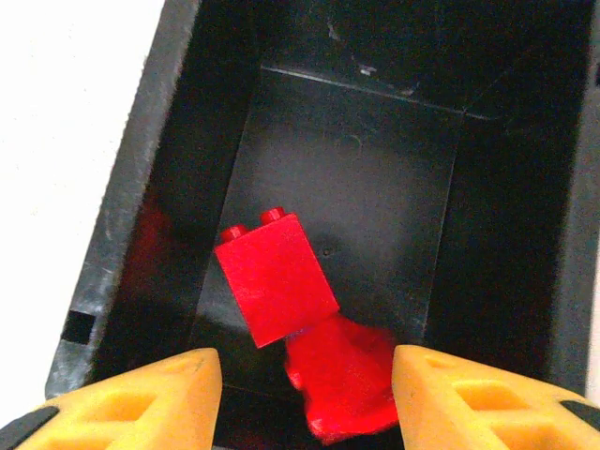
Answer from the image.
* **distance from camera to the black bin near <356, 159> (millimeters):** 167
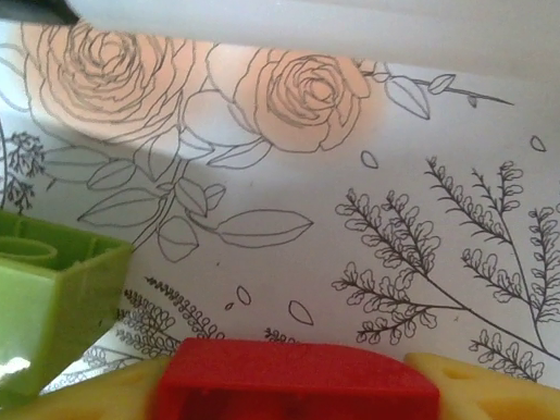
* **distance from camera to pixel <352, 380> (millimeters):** 73
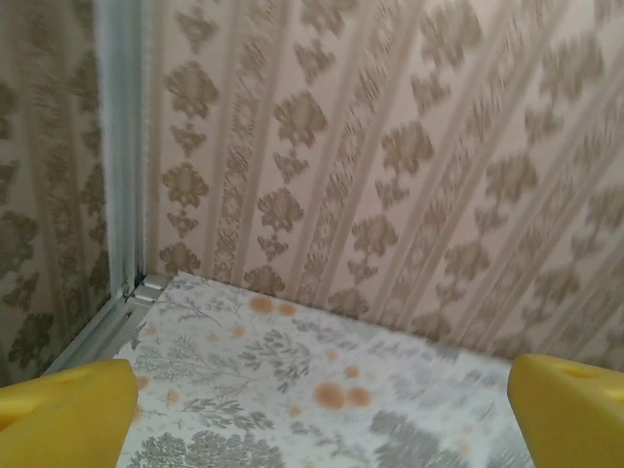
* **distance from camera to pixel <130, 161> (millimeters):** 511
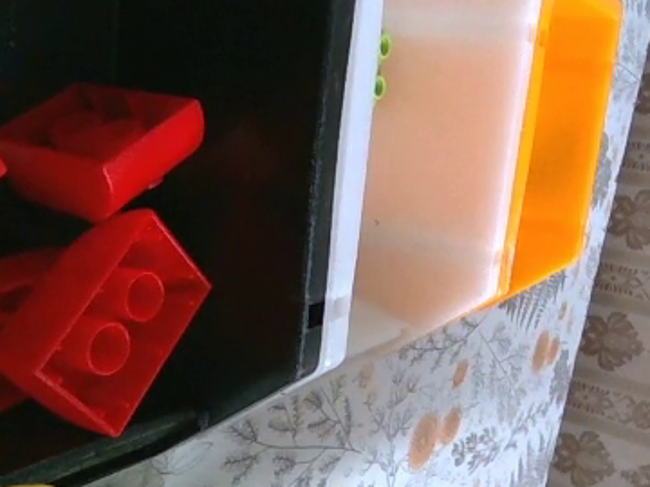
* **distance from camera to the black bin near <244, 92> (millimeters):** 185
